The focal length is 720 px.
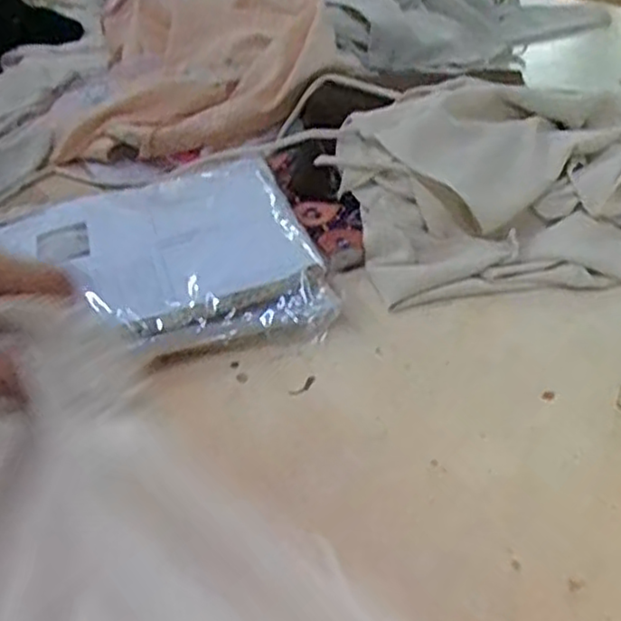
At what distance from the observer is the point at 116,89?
775 mm

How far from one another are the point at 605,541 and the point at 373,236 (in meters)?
0.309

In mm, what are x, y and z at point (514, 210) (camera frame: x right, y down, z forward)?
(172, -85, 610)

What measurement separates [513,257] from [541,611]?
0.300m

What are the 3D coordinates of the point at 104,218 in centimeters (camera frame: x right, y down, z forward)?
(-17.7, -7.9, 61.1)

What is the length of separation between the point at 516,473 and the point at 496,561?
0.212 ft

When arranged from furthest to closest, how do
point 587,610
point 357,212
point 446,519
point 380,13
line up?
point 380,13, point 357,212, point 446,519, point 587,610

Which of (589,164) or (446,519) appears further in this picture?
(589,164)

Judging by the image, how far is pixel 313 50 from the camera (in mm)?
761

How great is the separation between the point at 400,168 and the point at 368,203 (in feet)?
0.135

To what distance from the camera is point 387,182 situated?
630mm

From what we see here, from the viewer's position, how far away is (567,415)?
480 millimetres

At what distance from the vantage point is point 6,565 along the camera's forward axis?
0.239 metres

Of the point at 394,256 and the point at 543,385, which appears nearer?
the point at 543,385

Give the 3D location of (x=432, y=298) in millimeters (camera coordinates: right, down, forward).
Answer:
(99, -10, 585)

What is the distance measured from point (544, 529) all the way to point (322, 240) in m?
0.300

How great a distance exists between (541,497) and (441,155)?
307 millimetres

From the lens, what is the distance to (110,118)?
2.570 ft

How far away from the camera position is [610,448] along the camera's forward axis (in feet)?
1.493

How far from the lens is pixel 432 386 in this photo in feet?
1.682

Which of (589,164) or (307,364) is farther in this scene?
(589,164)

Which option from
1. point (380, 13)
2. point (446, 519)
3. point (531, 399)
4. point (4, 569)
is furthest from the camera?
point (380, 13)

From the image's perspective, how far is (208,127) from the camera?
781 millimetres
